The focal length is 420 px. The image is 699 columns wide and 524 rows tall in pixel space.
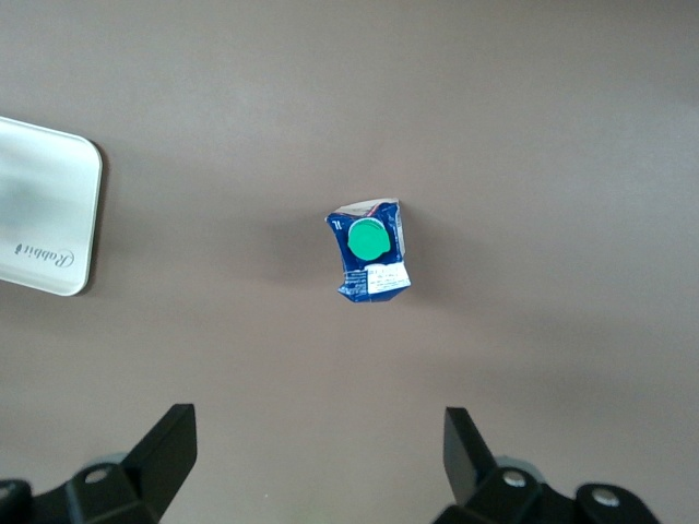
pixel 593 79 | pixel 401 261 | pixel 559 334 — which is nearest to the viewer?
pixel 401 261

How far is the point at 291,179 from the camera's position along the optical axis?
0.538 meters

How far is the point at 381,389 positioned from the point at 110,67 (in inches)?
21.66

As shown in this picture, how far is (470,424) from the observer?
0.133m

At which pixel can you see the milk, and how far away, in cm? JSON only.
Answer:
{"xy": [368, 251], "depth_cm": 34.4}

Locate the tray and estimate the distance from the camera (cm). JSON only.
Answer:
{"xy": [45, 209], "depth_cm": 56.9}

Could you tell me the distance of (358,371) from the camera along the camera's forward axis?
0.573 metres

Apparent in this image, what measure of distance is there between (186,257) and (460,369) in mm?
396

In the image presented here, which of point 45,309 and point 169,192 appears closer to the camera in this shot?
point 169,192

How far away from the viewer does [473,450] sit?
11.8 centimetres

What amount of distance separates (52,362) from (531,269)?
0.687 meters

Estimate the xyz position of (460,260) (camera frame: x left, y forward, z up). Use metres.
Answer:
(-0.136, 0.533, 0.004)

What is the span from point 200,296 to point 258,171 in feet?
0.617

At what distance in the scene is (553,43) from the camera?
0.481m

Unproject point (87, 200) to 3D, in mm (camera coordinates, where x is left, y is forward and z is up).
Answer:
(353, 559, 85)

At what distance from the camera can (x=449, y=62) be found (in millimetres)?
495

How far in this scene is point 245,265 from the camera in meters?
0.564

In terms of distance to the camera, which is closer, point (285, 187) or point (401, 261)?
point (401, 261)

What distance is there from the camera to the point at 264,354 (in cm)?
58.3
